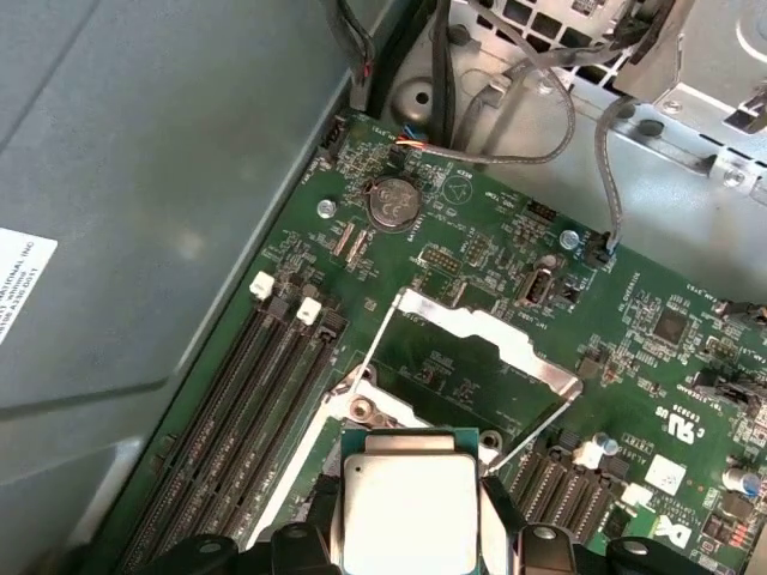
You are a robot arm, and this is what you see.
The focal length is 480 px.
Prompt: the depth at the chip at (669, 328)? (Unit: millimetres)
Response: Around 189 millimetres

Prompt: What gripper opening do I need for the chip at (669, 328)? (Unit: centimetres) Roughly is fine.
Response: Around 1 centimetre

